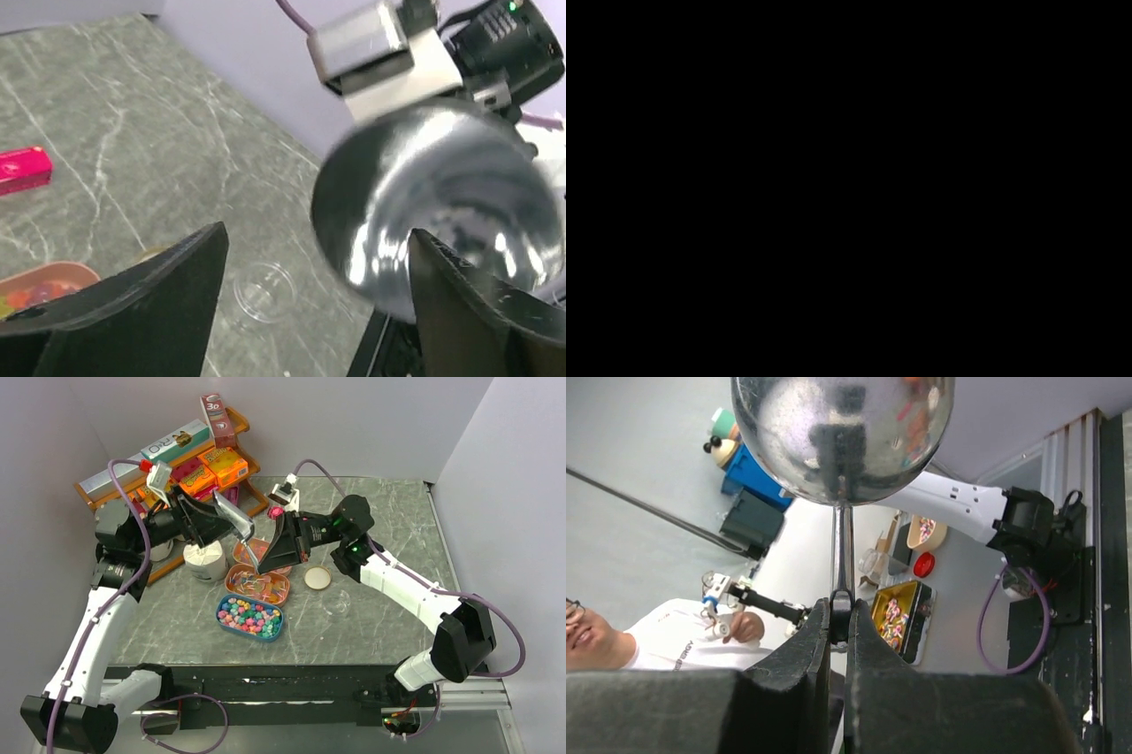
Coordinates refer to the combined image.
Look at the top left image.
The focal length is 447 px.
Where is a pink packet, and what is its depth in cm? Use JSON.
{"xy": [10, 168], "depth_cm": 50.4}
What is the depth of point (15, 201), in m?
0.52
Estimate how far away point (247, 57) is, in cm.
91.2
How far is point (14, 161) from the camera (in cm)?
50.9
